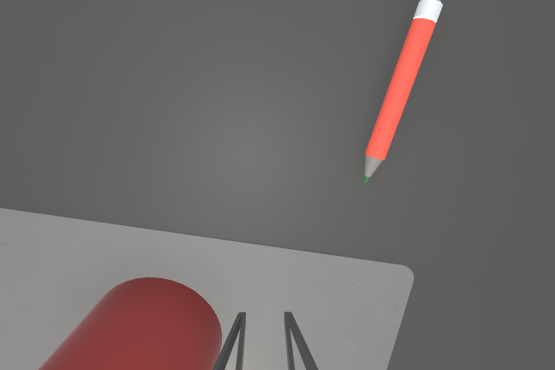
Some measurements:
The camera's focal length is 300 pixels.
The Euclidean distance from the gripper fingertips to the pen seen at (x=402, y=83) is 12.4cm.
